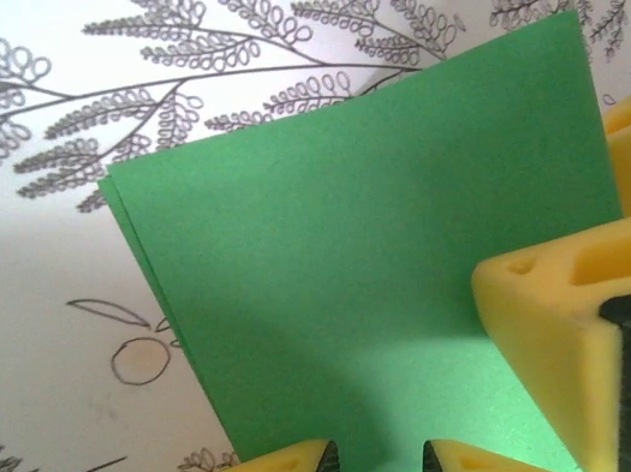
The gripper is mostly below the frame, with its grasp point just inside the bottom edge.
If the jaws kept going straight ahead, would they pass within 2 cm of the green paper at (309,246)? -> no
